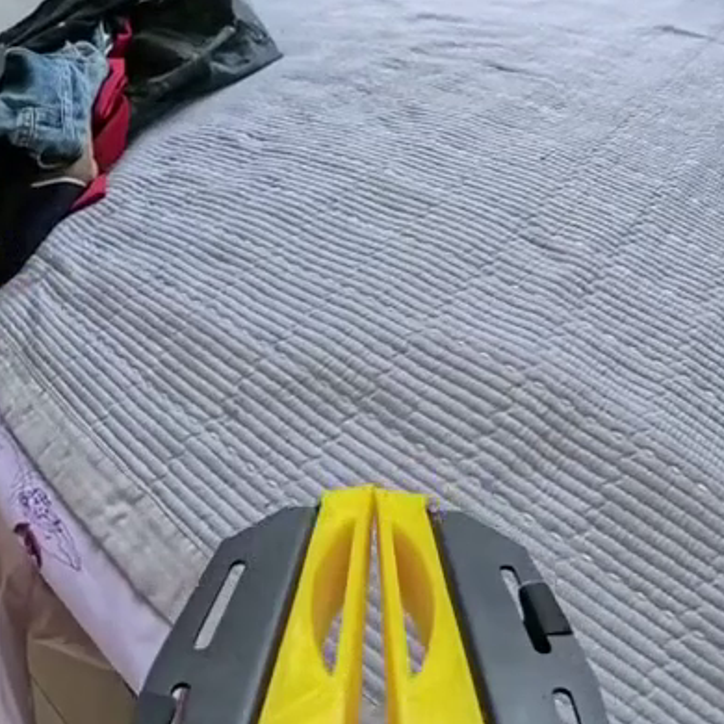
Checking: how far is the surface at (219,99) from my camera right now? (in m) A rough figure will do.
0.62
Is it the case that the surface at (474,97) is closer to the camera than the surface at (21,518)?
no
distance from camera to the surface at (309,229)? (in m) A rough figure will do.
0.41
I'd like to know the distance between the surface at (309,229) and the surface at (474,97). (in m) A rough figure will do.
0.27
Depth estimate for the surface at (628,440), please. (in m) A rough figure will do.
0.25
